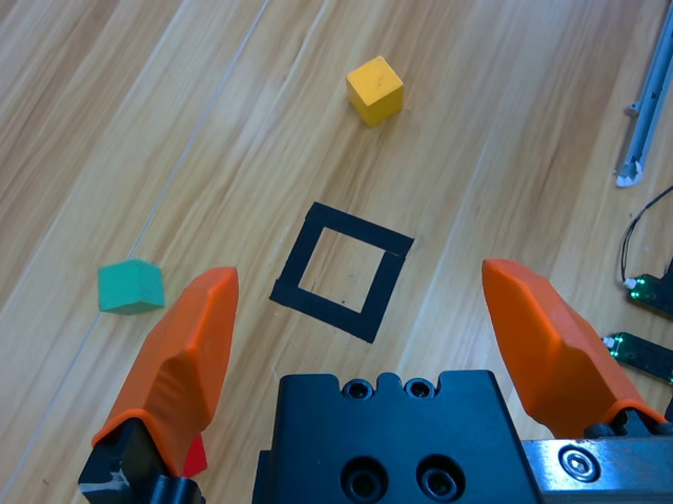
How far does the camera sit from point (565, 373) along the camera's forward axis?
0.308 feet

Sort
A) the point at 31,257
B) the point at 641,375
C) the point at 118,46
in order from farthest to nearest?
the point at 118,46 > the point at 31,257 > the point at 641,375

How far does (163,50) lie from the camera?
47.3 centimetres

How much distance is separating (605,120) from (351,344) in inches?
12.24

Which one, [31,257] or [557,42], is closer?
[557,42]

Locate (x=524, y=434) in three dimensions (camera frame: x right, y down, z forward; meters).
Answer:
(0.146, 0.139, 0.318)

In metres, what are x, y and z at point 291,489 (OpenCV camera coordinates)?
(-0.007, 0.036, 0.062)

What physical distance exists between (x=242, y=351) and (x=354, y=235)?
14.7cm

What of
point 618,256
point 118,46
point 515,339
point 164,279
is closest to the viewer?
point 515,339

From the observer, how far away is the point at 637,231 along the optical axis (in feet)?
1.146

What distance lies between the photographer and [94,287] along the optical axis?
412 millimetres

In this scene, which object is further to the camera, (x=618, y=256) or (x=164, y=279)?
(x=164, y=279)

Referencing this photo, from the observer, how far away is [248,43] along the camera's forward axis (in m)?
0.458

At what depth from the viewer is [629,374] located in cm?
32.2

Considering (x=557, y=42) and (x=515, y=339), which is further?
(x=557, y=42)

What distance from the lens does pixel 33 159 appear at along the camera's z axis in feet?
1.518

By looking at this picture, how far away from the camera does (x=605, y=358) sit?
88mm

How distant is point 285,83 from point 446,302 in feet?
0.920

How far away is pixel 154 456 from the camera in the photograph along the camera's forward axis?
0.080 m

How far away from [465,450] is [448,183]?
34.3 cm

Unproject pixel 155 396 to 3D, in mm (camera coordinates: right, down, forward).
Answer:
(-36, 29, 83)

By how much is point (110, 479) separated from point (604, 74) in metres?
0.482

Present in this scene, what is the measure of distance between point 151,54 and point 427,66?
31.4 cm
